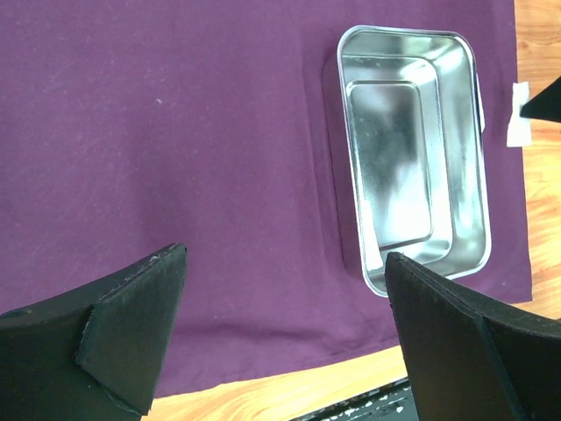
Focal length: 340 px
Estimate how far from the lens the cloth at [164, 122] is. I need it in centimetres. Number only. 28
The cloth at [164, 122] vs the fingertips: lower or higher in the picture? higher
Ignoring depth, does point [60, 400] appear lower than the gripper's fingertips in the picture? yes
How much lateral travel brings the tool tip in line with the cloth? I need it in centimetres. left by 10
